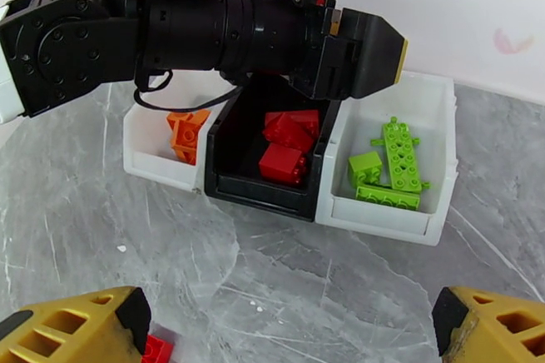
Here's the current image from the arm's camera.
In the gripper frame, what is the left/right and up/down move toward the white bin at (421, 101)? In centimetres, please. The gripper should go 15.7 cm to the right and 5.7 cm down.
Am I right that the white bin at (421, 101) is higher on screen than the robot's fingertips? Yes.
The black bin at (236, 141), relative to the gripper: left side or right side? I'm going with left.
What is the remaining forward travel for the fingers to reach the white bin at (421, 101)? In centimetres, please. Around 31.1 cm forward.
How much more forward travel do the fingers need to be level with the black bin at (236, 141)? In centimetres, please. Close to 28.9 cm.
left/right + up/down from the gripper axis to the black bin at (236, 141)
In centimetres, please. The alignment correction needed for the black bin at (236, 141) in gripper coordinates is 6.0 cm to the left and 9.9 cm down.
